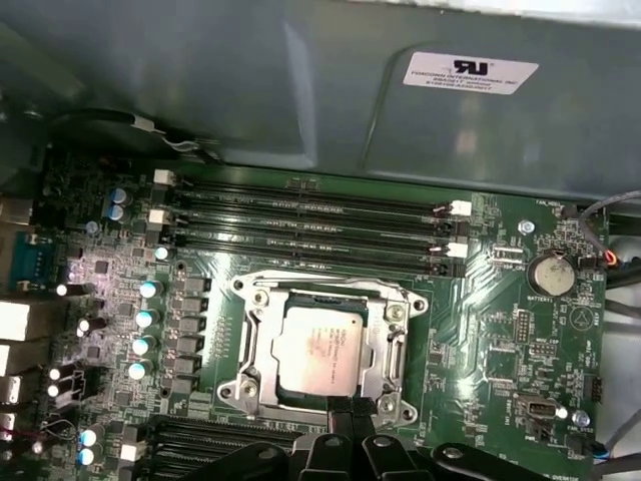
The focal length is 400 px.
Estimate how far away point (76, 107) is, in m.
0.16
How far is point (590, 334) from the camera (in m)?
0.20
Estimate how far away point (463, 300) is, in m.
0.20
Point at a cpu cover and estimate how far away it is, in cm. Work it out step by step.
Pixel: (389, 348)
Edges: (317, 412), (329, 275)
Span in pixels = √((329 - 317)² + (412 - 275)²) = 138 px
Actual span ≈ 6.9 cm
Depth = focal length · actual span / span in pixels = 400 · 6.9 / 138 = 20.0 cm
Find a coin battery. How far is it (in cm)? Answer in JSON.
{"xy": [550, 273], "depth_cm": 19.9}
